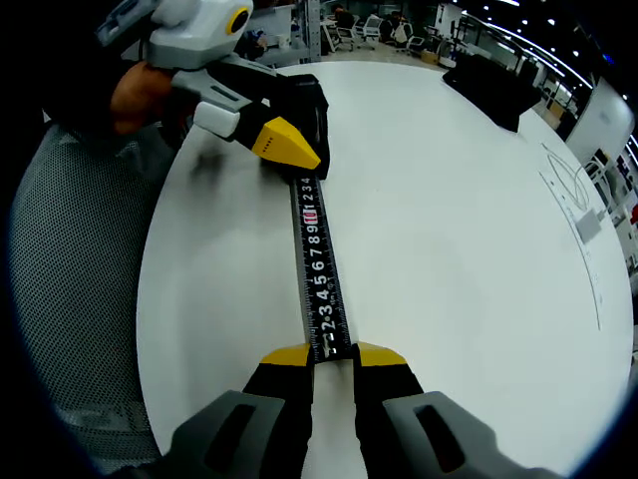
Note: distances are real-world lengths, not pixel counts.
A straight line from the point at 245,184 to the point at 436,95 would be 39 cm long.
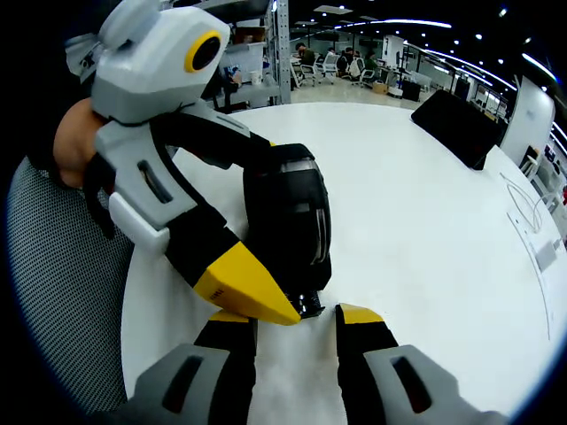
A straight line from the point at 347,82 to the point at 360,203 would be 519 cm long.
